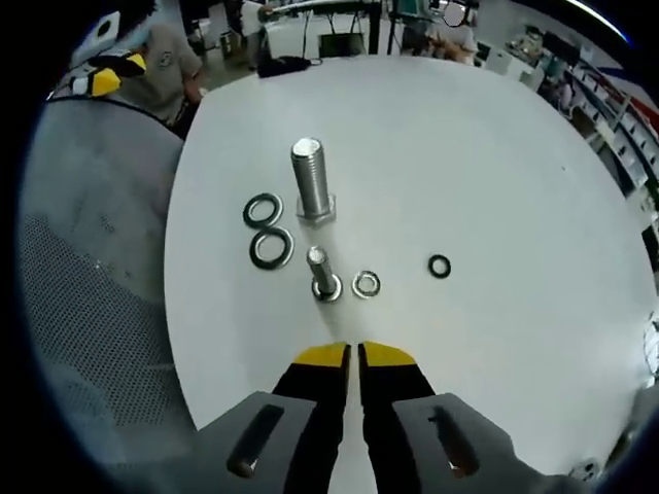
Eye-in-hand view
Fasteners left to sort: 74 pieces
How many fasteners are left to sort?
74 pieces
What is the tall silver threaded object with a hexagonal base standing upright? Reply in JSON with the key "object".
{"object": "bolt"}
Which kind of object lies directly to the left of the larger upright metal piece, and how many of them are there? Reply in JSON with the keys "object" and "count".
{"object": "ring-shaped washer", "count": 2}
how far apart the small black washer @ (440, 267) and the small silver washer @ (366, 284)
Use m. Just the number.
0.059
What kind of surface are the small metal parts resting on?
They are resting on a smooth white tabletop.
